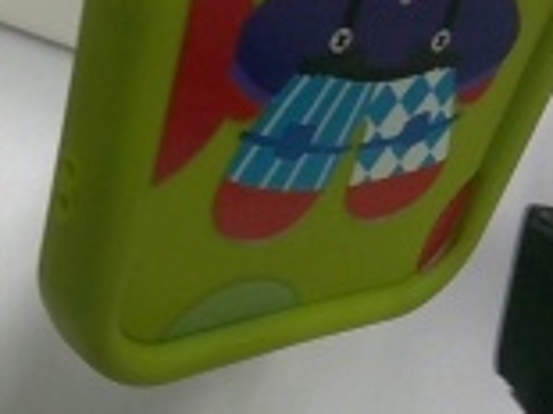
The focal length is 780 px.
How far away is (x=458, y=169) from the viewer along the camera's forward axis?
0.13 metres

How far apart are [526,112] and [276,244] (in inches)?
1.88

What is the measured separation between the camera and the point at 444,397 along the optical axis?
0.789ft

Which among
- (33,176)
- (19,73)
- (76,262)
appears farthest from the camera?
(19,73)

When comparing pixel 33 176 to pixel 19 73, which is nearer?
pixel 33 176

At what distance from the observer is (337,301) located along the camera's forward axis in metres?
0.12

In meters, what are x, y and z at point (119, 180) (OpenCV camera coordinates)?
(-0.017, -0.003, 0.083)

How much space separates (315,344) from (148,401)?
0.184 feet

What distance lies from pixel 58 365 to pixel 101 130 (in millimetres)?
163

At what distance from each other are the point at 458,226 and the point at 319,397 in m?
0.11

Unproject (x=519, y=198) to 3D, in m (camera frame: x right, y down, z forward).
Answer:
(0.087, -0.003, 0.306)

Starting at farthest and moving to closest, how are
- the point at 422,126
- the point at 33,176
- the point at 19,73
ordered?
the point at 19,73 > the point at 33,176 > the point at 422,126

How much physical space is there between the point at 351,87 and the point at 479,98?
0.03 m

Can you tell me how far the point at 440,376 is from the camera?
0.806ft

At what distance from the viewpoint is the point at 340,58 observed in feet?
0.31

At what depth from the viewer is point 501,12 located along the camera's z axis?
0.368ft

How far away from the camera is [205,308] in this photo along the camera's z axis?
10.5 centimetres

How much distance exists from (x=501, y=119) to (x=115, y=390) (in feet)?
0.47

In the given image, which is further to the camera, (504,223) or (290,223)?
(504,223)

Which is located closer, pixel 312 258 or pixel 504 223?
pixel 312 258

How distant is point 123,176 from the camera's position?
82 mm

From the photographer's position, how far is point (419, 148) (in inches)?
4.59

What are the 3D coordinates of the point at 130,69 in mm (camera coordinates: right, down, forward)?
(-15, -14, 76)
